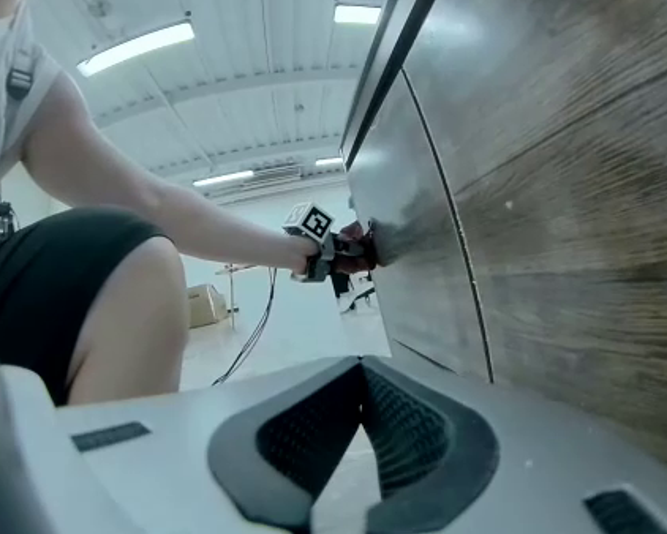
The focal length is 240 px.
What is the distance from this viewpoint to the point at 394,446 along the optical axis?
0.274 ft

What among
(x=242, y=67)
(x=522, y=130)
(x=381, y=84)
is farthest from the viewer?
(x=242, y=67)

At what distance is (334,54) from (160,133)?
8.663 feet

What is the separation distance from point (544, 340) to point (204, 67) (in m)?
3.407

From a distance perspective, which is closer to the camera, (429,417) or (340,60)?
(429,417)

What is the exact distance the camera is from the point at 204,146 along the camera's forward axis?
344.2 cm

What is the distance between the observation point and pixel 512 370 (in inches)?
8.12

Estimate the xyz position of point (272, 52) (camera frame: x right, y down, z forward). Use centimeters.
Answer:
(-77.2, -237.4, 208.9)

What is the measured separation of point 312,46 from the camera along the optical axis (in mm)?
2083

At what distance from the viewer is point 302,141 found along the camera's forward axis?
398.3 centimetres

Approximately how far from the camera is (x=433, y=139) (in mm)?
245

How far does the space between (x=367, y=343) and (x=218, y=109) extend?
342.0 centimetres

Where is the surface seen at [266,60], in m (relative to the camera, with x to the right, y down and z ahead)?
(-0.860, -2.344, 2.181)

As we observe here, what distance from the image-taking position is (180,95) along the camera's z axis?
2.295 metres

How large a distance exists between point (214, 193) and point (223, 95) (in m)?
2.579

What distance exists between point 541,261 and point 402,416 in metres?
0.169

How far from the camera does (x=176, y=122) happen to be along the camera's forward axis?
2.701 metres

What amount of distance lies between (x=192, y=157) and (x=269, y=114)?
1619mm

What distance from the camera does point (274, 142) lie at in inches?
152.77

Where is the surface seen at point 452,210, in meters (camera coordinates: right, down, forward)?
(0.138, -0.065, 0.251)

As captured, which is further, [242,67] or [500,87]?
[242,67]

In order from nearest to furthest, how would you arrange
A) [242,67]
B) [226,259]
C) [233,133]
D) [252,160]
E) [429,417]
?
[429,417]
[226,259]
[242,67]
[233,133]
[252,160]
